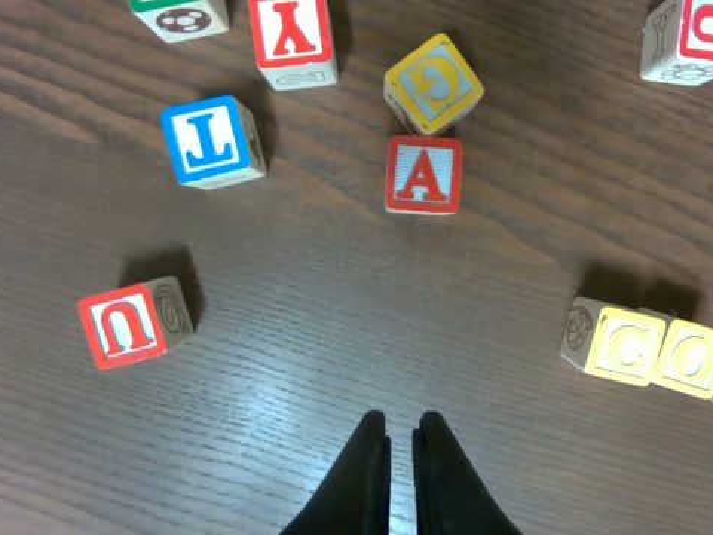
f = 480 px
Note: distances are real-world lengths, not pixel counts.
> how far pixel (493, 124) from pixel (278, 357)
~5.9 inches
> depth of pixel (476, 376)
~9.0 inches
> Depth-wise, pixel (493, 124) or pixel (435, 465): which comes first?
pixel (435, 465)
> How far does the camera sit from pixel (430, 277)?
~8.9 inches
